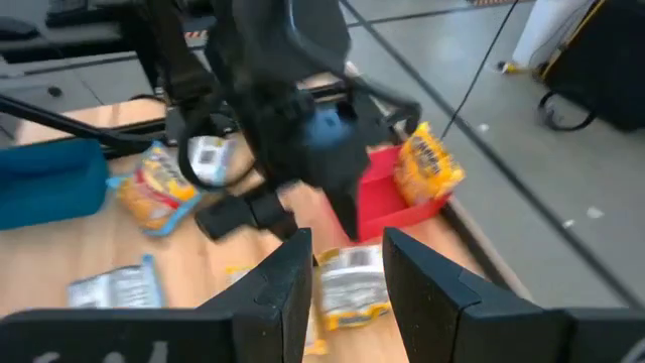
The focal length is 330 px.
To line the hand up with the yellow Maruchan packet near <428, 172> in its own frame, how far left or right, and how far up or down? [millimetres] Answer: It's 153 mm right and 102 mm down in the gripper's frame.
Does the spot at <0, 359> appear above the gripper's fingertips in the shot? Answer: No.
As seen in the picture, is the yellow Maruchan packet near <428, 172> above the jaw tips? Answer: Yes.
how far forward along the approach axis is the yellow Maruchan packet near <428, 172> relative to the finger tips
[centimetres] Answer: About 37.3 cm along the axis.
